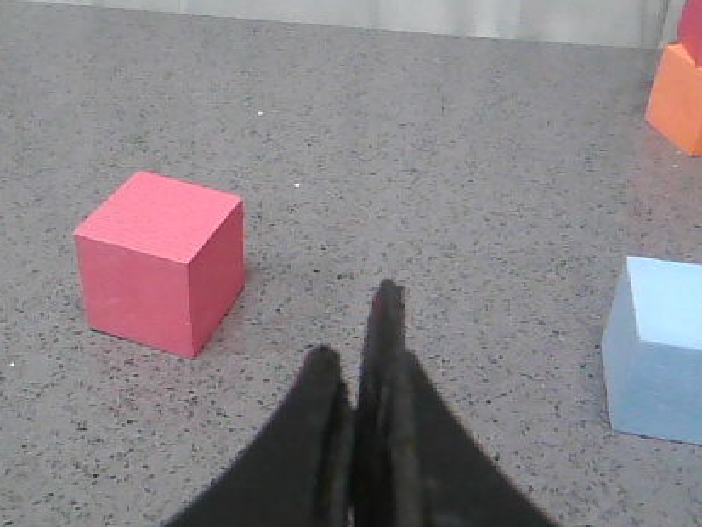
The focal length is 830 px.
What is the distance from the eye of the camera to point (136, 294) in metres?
0.407

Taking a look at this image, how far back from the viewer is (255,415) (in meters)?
0.394

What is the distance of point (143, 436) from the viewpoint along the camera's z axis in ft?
1.253

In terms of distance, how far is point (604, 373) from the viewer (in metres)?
0.424

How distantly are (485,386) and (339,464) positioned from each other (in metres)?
0.324

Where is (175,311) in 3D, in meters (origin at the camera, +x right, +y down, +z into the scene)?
(-0.084, 0.023, 0.405)

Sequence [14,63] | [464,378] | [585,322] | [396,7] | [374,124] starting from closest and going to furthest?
1. [464,378]
2. [585,322]
3. [374,124]
4. [14,63]
5. [396,7]

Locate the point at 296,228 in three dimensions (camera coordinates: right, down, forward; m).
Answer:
(-0.033, -0.022, 0.512)

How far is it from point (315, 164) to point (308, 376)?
0.465m

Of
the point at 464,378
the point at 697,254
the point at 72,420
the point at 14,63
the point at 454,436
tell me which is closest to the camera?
the point at 454,436

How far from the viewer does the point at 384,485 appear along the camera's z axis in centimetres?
9.2

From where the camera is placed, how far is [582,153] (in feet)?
1.956

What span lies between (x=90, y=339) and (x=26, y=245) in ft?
0.313

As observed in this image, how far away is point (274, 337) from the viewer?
435 millimetres

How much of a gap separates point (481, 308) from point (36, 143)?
0.330 metres

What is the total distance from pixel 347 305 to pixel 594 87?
350mm

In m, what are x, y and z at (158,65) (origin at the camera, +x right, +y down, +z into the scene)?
(-0.158, -0.163, 0.685)

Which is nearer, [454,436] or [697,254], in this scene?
[454,436]

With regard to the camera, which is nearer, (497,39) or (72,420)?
(72,420)

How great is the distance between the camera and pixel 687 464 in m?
0.380

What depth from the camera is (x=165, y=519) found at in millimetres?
348

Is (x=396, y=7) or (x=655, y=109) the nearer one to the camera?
(x=655, y=109)

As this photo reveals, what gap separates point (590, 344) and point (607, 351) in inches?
0.87
